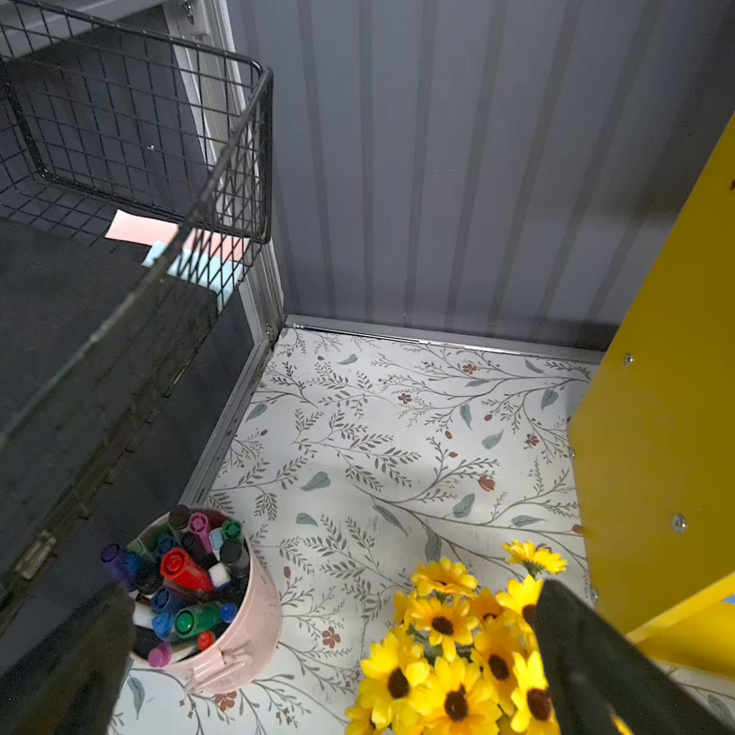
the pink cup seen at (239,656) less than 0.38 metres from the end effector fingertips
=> Yes
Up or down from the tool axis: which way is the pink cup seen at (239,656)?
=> Down
